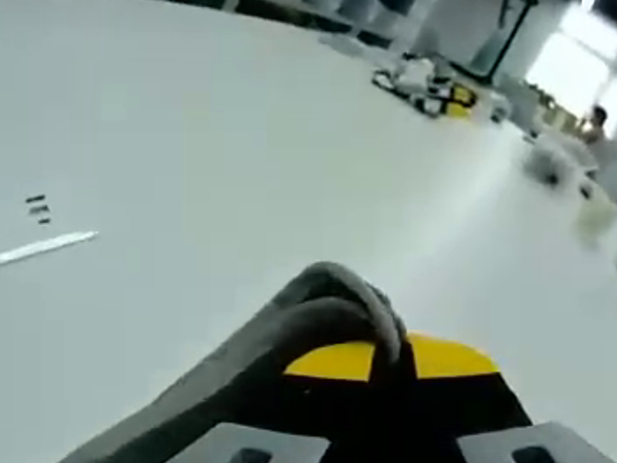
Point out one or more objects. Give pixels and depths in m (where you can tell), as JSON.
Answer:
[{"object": "table", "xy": [170, 141], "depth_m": 0.290}, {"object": "towel", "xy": [258, 367]}]

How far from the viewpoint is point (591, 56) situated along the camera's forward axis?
11.808 feet

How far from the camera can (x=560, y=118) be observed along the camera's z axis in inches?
108.92

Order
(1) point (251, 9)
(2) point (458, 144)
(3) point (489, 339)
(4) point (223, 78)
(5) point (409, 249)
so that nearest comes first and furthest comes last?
(3) point (489, 339) < (5) point (409, 249) < (4) point (223, 78) < (2) point (458, 144) < (1) point (251, 9)

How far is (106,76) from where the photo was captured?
323mm

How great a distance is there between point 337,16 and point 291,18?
48.2cm

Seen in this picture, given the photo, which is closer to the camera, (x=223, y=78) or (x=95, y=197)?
(x=95, y=197)

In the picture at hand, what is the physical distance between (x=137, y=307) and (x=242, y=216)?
10.8 centimetres

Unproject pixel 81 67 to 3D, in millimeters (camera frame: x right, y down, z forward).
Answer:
(-252, -155, 315)

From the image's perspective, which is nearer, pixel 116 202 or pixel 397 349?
pixel 397 349

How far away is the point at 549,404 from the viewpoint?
206mm

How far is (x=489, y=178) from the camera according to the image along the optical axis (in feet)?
1.887

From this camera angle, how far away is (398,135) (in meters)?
0.549

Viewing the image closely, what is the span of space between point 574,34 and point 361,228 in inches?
220.38

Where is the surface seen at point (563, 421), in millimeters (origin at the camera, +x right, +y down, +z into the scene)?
(167, 146, 194)

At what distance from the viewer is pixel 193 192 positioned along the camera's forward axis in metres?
0.255

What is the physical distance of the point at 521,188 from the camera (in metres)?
0.612

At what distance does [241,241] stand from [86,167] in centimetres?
12.1
